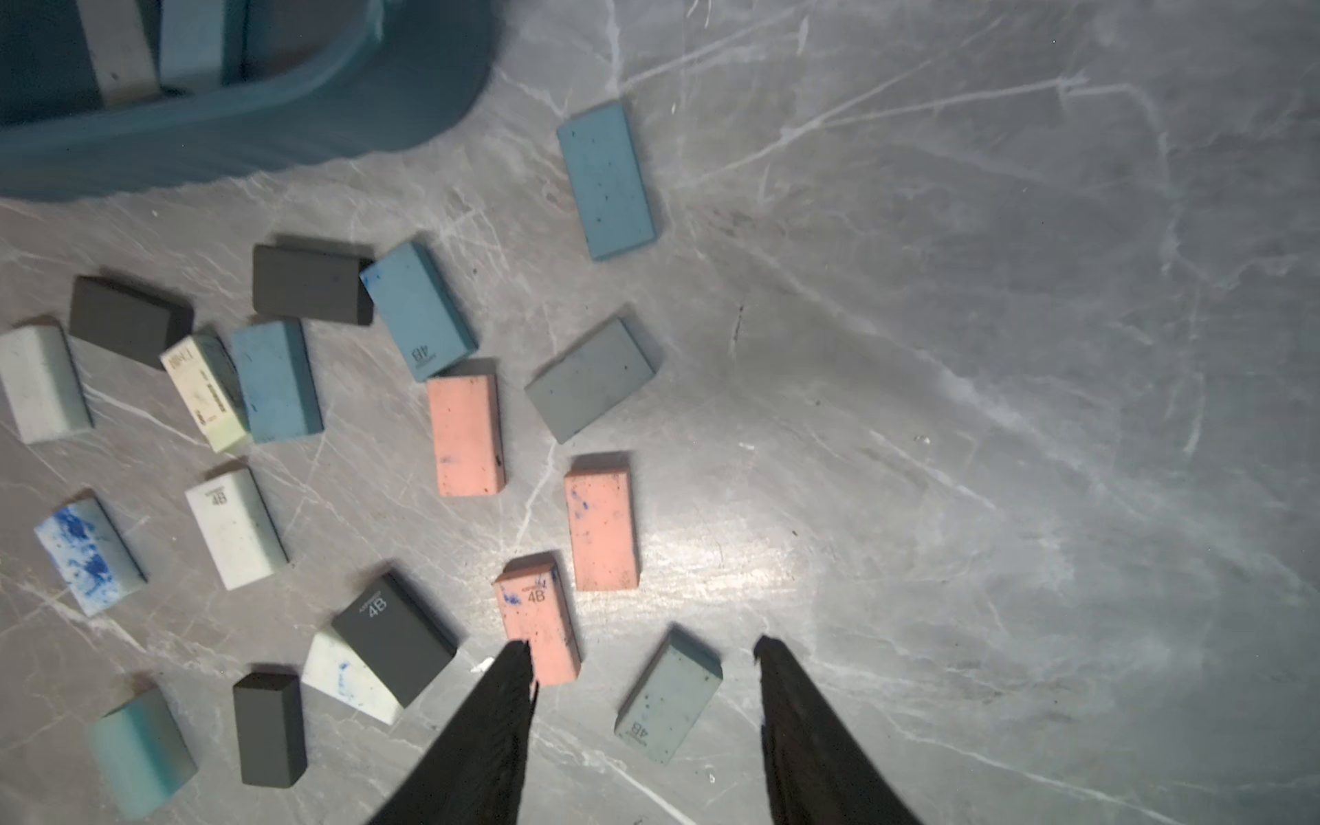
As for the storage box and the marble table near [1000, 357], the farther away is the marble table.
The real width of the pink eraser near [538, 617] is roughly 2.7 centimeters.
The grey-green eraser near [669, 704] measures 2.9 centimeters across.
